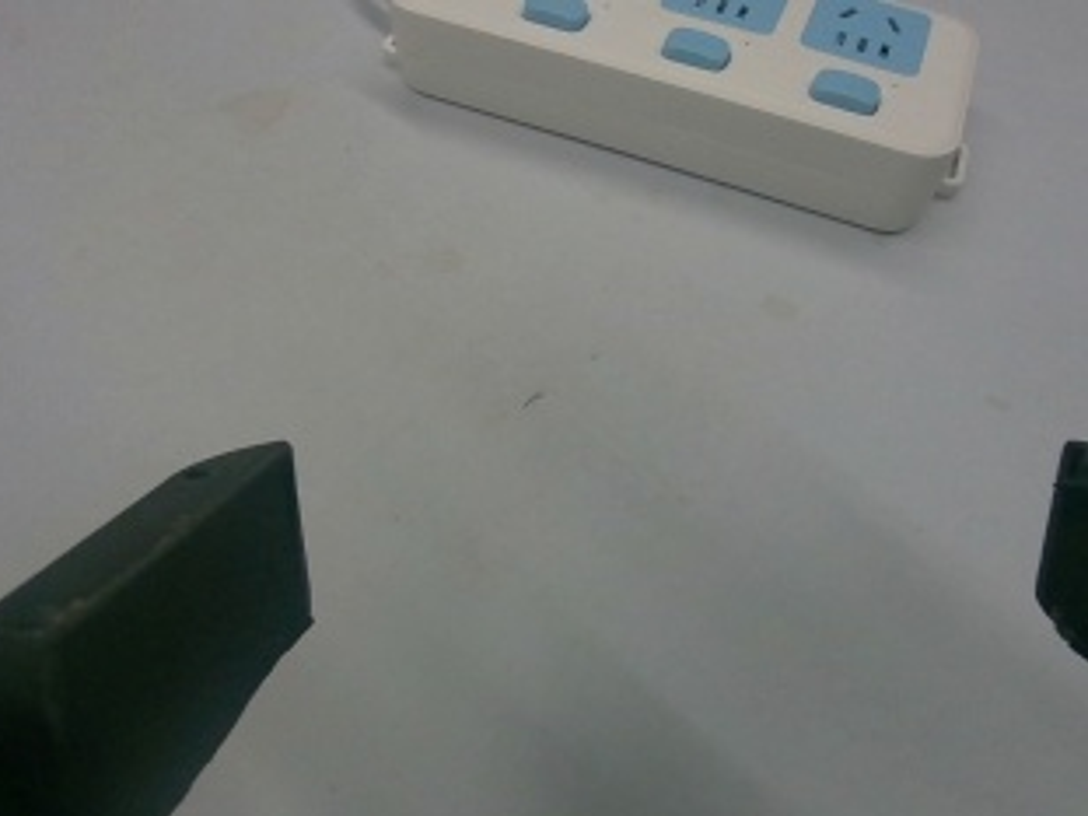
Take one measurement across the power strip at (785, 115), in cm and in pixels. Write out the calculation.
Actual span ≈ 13.3 cm
Opposite edges: (495, 115), (963, 115)
Span in the image = 963 − 495 = 468 px
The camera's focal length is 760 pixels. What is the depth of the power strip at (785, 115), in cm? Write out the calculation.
Distance = focal length × actual span / span in the image = 760 × 13.3 / 468 = 21.6 cm
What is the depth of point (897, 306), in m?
0.20
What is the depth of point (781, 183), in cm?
21.4
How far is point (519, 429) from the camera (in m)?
0.18
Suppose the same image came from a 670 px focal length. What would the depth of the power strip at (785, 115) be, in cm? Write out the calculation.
Distance = focal length × actual span / span in the image = 670 × 13.3 / 468 = 19.0 cm
